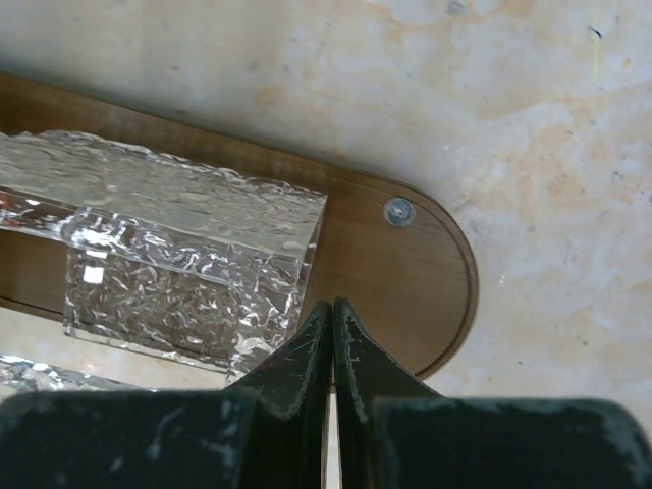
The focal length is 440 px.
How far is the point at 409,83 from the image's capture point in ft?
0.611

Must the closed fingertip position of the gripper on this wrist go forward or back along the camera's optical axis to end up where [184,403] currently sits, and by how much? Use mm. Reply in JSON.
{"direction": "back", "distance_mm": 115}

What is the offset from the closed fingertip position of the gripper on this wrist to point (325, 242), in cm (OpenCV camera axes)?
(-0.3, -2.2, 3.5)

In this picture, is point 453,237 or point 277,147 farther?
point 277,147

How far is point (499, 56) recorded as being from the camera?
7.09 inches

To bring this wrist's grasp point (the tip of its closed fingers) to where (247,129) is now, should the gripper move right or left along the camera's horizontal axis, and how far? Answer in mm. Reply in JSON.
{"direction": "left", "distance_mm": 38}

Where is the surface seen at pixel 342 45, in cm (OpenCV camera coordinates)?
(0.7, -8.3, 18.4)

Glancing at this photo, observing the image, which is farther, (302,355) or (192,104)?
(192,104)

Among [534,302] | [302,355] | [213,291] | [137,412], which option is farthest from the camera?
[534,302]

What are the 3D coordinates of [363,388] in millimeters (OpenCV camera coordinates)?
(7, 25, 76)

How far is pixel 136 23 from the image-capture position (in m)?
0.188

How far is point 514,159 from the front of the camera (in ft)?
0.629

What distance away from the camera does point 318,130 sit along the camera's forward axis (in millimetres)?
195

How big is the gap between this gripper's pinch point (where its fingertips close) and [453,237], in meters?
0.062

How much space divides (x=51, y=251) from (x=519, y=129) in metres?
0.210

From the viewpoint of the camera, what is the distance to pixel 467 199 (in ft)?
0.651

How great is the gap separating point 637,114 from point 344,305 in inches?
6.12

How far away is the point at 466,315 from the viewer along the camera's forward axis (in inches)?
7.35

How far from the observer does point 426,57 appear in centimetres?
18.3

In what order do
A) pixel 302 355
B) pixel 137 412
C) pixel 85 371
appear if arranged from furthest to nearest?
1. pixel 85 371
2. pixel 302 355
3. pixel 137 412

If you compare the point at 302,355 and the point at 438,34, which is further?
the point at 438,34

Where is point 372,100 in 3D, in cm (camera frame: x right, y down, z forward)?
(2.0, -6.2, 18.9)

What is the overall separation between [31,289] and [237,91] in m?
0.128

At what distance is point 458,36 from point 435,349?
5.26 inches

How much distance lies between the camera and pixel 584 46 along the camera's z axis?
0.578ft

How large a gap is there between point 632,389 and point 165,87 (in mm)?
273

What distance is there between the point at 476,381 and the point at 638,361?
0.270ft
